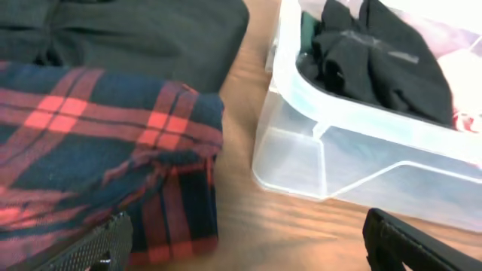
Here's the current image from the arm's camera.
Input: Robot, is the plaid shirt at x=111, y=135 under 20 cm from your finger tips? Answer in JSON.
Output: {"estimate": true}
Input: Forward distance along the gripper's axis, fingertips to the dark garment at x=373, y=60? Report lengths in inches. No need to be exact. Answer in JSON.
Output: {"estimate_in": 6}
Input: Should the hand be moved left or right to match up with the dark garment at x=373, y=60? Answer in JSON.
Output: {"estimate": "right"}
